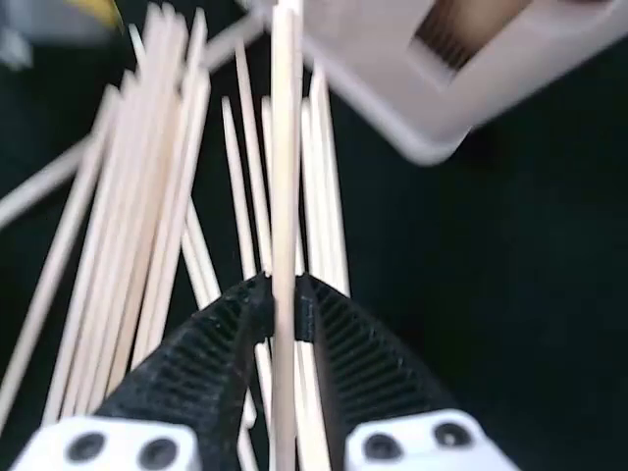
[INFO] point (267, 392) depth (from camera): 20.8 cm
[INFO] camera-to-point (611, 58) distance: 23.4 cm
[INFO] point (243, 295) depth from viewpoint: 12.2 cm
